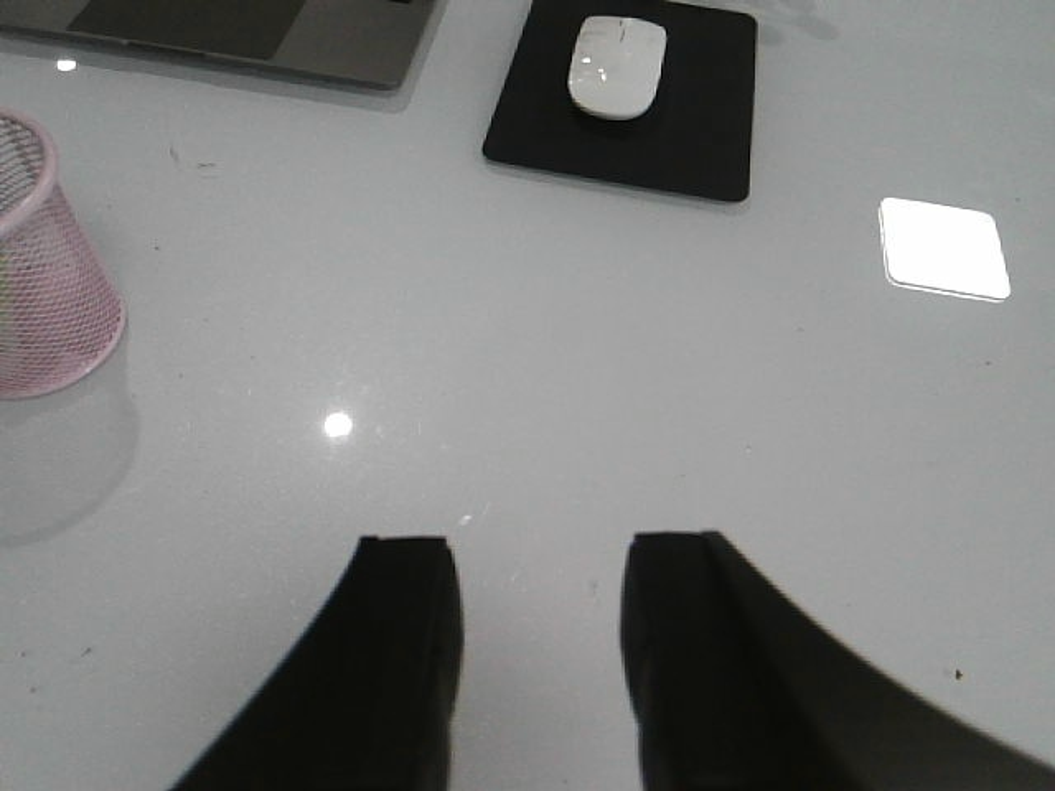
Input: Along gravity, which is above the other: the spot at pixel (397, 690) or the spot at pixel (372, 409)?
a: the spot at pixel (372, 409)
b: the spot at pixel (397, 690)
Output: b
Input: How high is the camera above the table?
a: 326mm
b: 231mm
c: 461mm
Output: a
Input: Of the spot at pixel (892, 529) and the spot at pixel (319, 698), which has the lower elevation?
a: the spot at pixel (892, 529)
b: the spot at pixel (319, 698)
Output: a
